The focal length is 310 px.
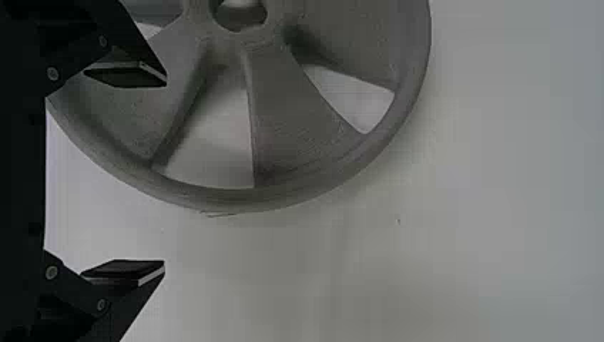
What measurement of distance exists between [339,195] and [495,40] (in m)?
0.23

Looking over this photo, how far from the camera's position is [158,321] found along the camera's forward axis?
0.738 feet

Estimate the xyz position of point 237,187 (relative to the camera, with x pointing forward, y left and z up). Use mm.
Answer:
(243, 52, -11)

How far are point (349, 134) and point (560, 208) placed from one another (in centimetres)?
20.5

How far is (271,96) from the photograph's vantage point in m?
0.24

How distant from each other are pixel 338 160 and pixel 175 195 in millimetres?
114

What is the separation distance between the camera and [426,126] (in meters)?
0.28

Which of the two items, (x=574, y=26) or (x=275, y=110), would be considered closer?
(x=275, y=110)

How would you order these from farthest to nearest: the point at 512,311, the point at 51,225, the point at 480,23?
the point at 480,23, the point at 512,311, the point at 51,225

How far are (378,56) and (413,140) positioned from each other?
0.08 meters

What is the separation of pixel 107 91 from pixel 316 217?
0.18m

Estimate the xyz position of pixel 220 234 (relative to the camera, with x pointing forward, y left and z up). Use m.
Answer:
(0.239, 0.065, -0.047)

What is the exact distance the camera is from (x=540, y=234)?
0.27 m

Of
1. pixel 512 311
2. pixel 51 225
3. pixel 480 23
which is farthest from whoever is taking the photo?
pixel 480 23

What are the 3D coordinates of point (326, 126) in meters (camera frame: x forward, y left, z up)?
(0.242, -0.018, 0.038)

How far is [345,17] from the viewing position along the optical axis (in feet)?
0.81

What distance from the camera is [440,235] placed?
0.845ft

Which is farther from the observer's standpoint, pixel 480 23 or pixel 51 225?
pixel 480 23

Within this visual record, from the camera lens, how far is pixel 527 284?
0.26 m

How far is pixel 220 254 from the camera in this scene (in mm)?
237

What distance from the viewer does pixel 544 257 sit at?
0.26 m

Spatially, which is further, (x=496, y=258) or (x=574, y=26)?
(x=574, y=26)

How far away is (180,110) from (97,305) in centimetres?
16.8
